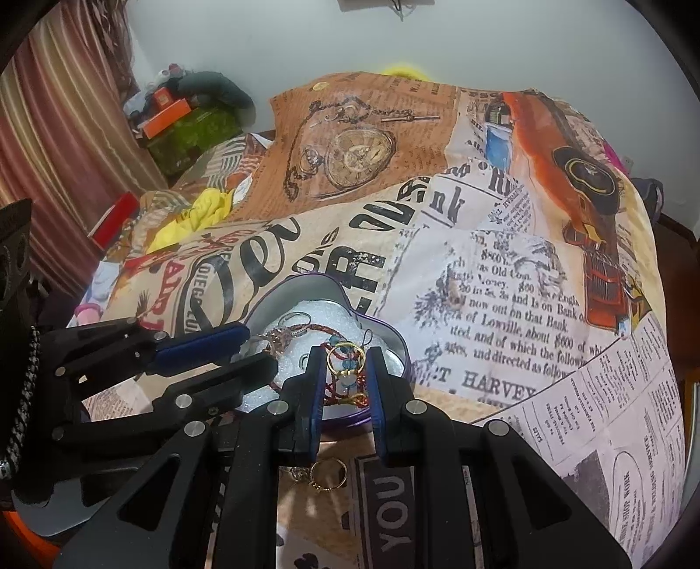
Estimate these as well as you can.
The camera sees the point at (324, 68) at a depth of 100.0 centimetres.
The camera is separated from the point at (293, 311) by 17.1 centimetres.
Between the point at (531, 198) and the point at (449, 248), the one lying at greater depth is the point at (531, 198).
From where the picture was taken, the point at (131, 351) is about 10.0 centimetres away.
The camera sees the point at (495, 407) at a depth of 12.2 centimetres.
